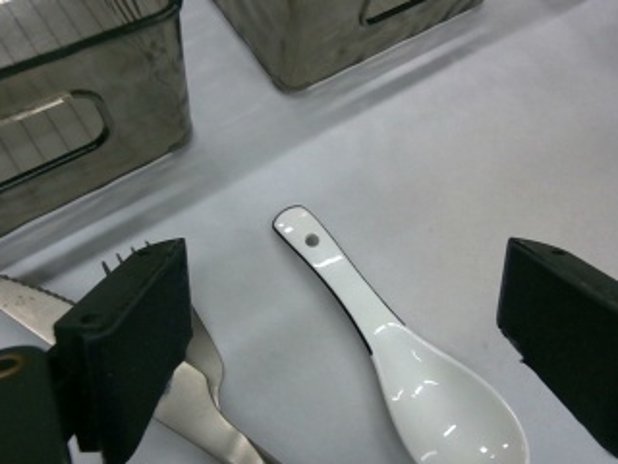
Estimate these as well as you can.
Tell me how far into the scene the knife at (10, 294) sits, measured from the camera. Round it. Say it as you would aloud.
six inches
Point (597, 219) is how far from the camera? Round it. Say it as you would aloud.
eight inches
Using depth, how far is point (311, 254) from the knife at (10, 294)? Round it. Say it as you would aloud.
four inches
